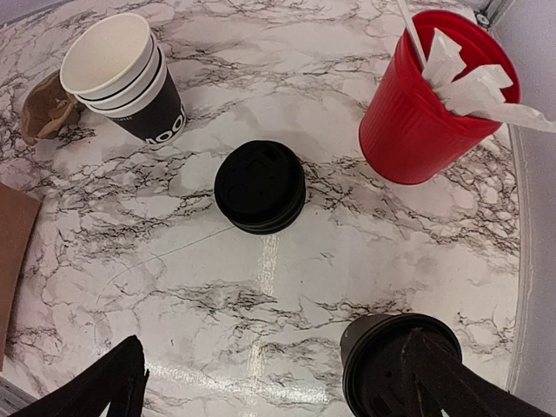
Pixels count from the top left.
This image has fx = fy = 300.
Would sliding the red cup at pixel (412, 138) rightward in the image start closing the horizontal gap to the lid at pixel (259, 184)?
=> No.
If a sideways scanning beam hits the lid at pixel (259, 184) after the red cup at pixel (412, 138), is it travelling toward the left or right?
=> Left.
